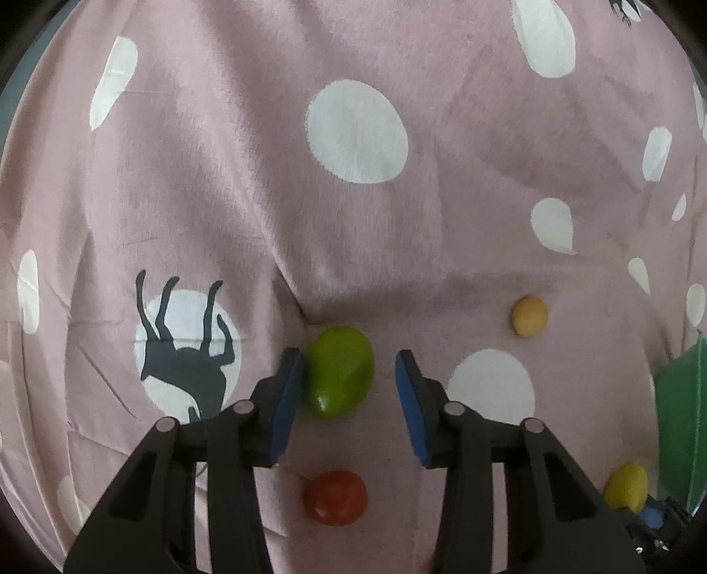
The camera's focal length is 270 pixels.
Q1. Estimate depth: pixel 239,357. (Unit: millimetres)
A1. It's 115 mm away.

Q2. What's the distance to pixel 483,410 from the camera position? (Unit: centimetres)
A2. Somewhere near 13.6 cm.

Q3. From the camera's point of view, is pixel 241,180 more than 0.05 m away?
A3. Yes

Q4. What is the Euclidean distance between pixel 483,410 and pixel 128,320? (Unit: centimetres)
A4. 21.2 cm or so.

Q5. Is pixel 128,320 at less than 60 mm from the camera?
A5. No

